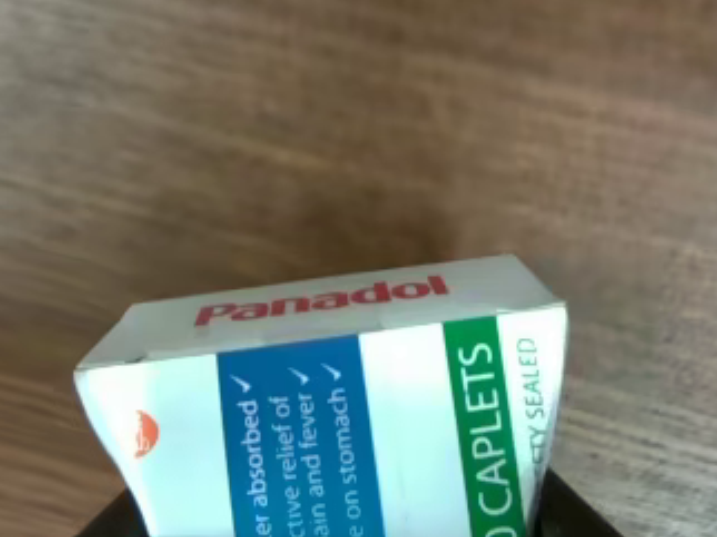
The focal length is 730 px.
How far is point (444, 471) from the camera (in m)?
0.073
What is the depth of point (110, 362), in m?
0.072
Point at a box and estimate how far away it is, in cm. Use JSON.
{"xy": [321, 413], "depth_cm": 7.2}
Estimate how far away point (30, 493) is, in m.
0.121
